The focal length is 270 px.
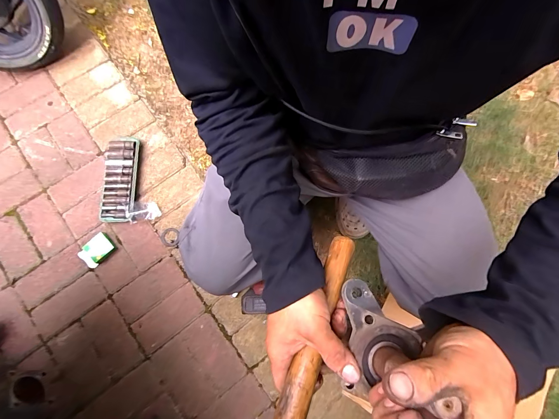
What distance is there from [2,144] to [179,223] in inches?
25.18

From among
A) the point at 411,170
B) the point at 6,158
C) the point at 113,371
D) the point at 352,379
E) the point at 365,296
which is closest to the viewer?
the point at 352,379

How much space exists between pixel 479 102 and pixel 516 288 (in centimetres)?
18.8

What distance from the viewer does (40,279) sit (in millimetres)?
767

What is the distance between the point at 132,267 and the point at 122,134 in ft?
1.427

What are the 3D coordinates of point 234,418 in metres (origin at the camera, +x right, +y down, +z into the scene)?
(-0.117, 0.546, 0.716)

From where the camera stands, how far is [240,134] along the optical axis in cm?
33.2

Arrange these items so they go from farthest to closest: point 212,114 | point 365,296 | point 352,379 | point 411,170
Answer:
point 411,170 > point 212,114 > point 365,296 > point 352,379

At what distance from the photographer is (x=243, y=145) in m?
0.328

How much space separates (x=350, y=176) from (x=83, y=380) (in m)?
0.876

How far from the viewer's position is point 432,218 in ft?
1.608

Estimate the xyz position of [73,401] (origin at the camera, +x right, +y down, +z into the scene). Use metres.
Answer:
(-0.529, 0.493, 0.706)

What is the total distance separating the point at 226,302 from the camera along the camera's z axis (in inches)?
30.74

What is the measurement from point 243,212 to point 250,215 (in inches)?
0.53

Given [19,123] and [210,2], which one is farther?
[19,123]

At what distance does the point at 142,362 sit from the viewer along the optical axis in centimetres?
73.3

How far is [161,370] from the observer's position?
73.6cm

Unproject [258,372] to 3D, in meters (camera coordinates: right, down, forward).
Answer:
(-0.056, 0.440, 0.740)

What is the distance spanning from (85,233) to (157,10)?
75.8 centimetres

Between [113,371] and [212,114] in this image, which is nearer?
[212,114]

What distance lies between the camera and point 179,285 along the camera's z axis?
78.8cm

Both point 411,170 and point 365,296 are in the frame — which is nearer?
point 365,296

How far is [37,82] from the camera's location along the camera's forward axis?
0.947 meters
